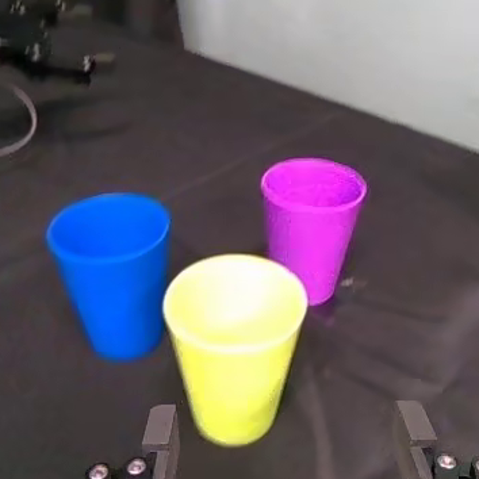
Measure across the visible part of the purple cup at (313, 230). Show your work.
Actual span ≈ 5.4 cm
Edge pixels: (265, 215), (349, 242)
Span in the image = √((349 − 265)² + (242 − 215)²) = 88 px
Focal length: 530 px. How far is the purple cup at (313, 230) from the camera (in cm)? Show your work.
Distance = focal length × actual span / span in the image = 530 × 5.4 / 88 = 32.5 cm
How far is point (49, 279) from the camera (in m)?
0.376
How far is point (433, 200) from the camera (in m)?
0.475
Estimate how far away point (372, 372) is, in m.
0.315
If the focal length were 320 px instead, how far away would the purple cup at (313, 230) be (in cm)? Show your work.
Distance = focal length × actual span / span in the image = 320 × 5.4 / 88 = 19.6 cm
